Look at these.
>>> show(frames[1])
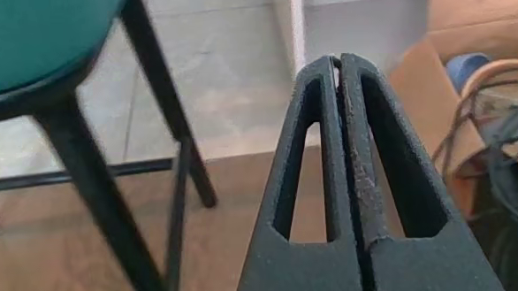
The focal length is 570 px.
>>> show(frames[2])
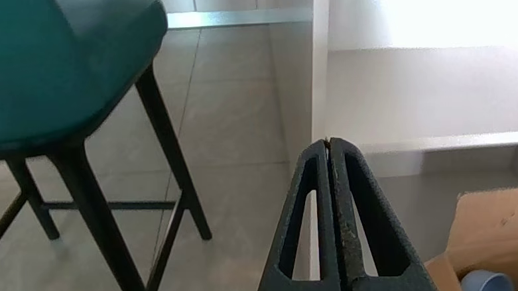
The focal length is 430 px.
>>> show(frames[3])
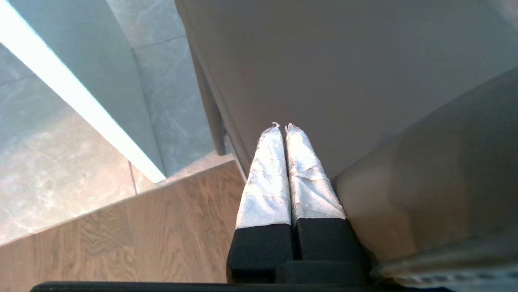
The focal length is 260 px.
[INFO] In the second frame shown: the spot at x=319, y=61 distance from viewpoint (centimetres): 52.8
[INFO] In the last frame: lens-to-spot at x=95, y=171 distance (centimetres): 84.0
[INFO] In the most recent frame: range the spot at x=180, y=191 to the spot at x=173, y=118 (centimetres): 26.9
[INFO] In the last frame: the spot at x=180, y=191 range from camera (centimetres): 83.1
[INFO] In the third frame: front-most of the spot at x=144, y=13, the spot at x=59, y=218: spot at x=59, y=218
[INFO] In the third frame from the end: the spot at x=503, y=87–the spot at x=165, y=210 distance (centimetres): 65.8
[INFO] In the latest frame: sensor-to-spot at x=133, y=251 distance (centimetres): 75.3
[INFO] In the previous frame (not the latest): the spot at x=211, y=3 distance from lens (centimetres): 232.6
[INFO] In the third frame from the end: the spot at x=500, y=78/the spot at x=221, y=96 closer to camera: spot at x=500, y=78
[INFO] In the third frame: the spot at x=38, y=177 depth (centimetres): 82.1
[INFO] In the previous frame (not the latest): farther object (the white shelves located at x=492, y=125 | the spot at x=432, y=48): spot at x=432, y=48
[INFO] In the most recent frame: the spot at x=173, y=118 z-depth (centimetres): 93.2
